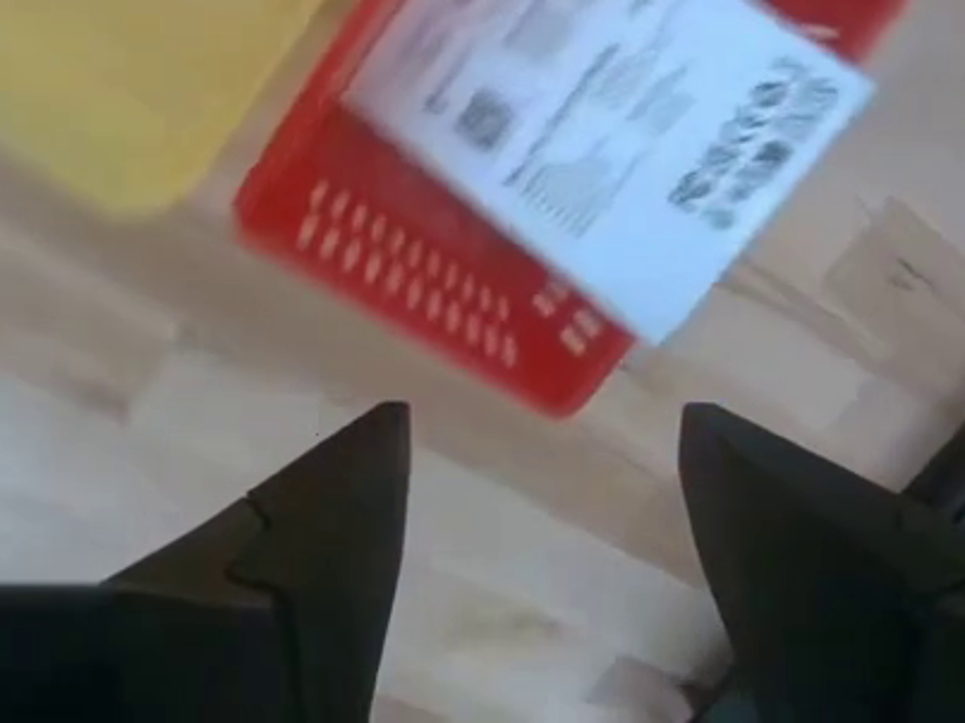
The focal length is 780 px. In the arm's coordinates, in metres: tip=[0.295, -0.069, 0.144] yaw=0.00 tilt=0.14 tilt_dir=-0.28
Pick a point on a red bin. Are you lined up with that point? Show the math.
Red bin: pixel (422, 254)
Where the gripper would land: (455, 196)
Gap right in the image ≈ -0.010 m
Gap up in the image ≈ -0.016 m
Image right, in the arm's axes = (cos(yaw), sin(yaw)) = (cos(0.00), sin(0.00)) = (1.000, 0.000)
Image up, in the arm's axes = (-sin(yaw), cos(yaw)) = (0.000, 1.000)
Move = gap right · image right + gap up · image up = -0.010 · (1.000, 0.000) + (-0.016) · (0.000, 1.000) = (-0.010, -0.016) m
New position = tip + move = (0.295, -0.069) + (-0.010, -0.016) = (0.285, -0.085) m
Distance to move = √((-0.010)² + (-0.016)²) = 0.019 m
Lined up (within 0.02 m)? 0.019 < 0.02, so yes
